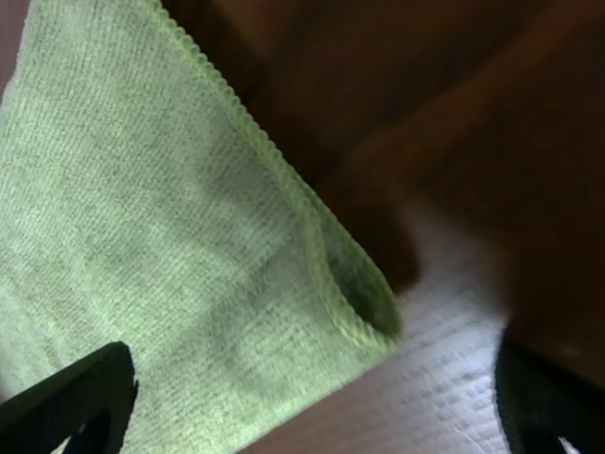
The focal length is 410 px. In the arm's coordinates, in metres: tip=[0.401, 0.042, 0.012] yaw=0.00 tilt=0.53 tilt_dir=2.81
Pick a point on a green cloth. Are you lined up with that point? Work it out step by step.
Green cloth: pixel (143, 235)
Going straight down, the gripper lands at: (333, 347)
Gap right in the picture: about -0.070 m
Gap up in the picture: about 0.020 m
Picture right, in the arm's axes = (cos(yaw), sin(yaw)) = (cos(0.00), sin(0.00)) = (1.000, 0.000)
Picture up, in the arm's axes = (-sin(yaw), cos(yaw)) = (0.000, 1.000)
Move = gap right * picture right + gap up * picture up = -0.070 * (1.000, 0.000) + 0.020 * (0.000, 1.000) = (-0.070, 0.020) m
New position = tip + move = (0.401, 0.042) + (-0.070, 0.020) = (0.331, 0.062) m
Distance to move = sqrt((-0.070)^2 + 0.020^2) = 0.073 m
Lined up (within 0.02 m)? 0.073 >= 0.02, so no
